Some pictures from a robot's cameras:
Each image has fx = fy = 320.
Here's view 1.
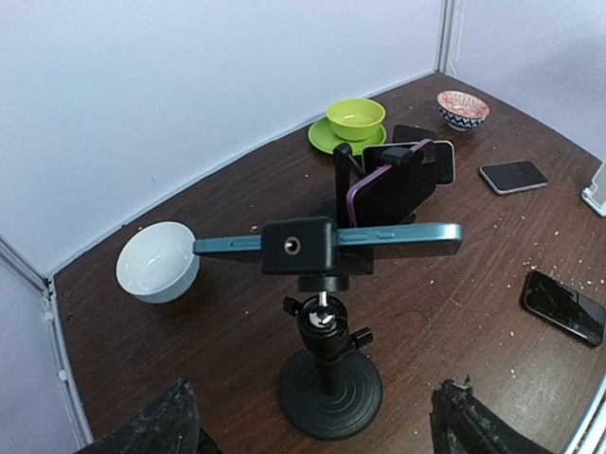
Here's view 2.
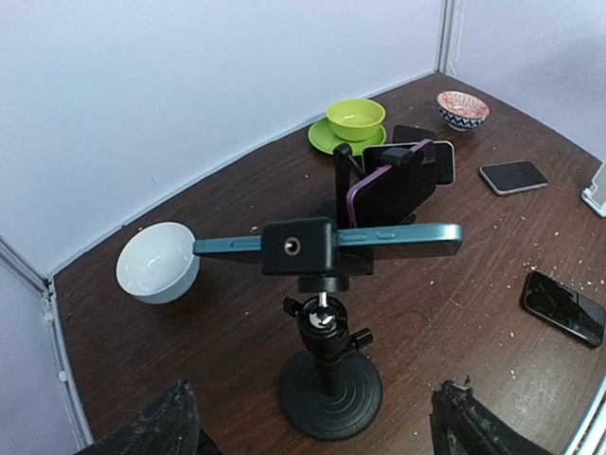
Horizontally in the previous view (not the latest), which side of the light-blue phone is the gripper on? Left
